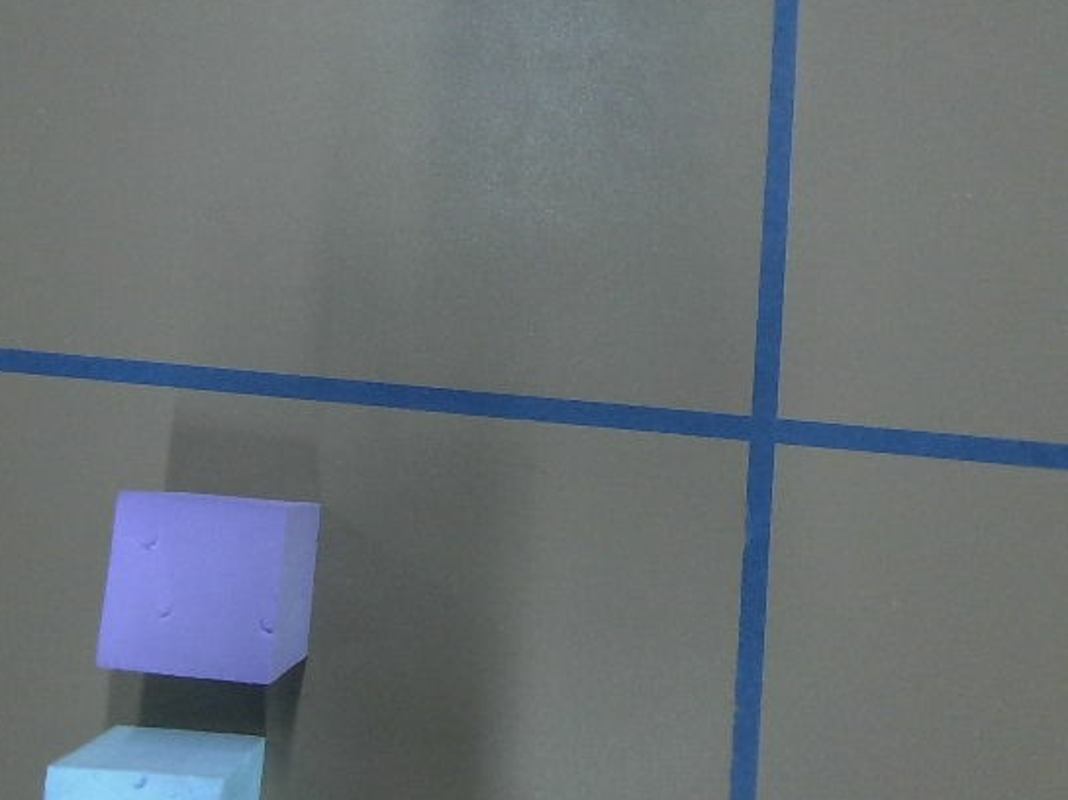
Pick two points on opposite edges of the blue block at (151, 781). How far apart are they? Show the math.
Real size ~ 7.6 cm
Edge pixels: (46, 781), (259, 781)
Size in the image = 259 - 46 = 213 px
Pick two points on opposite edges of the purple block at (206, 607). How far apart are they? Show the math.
Real size ~ 6.1 cm
Edge pixels: (200, 678), (217, 496)
Size in the image = sqrt((217 - 200)**2 + (678 - 496)**2) = 183 px
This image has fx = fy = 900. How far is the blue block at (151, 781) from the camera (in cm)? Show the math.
Distance from the camera = focal length * real size / size in the image = 900 * 7.6 / 213 = 32.1 cm
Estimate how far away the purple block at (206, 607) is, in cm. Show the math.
Distance from the camera = focal length * real size / size in the image = 900 * 6.1 / 183 = 30.0 cm
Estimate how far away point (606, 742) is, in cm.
34.8
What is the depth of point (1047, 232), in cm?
36.5
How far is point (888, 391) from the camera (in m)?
0.360
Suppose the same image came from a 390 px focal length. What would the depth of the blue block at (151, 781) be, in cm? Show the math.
Distance from the camera = focal length * real size / size in the image = 390 * 7.6 / 213 = 13.9 cm
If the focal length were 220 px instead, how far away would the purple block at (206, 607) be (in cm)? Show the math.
Distance from the camera = focal length * real size / size in the image = 220 * 6.1 / 183 = 7.3 cm
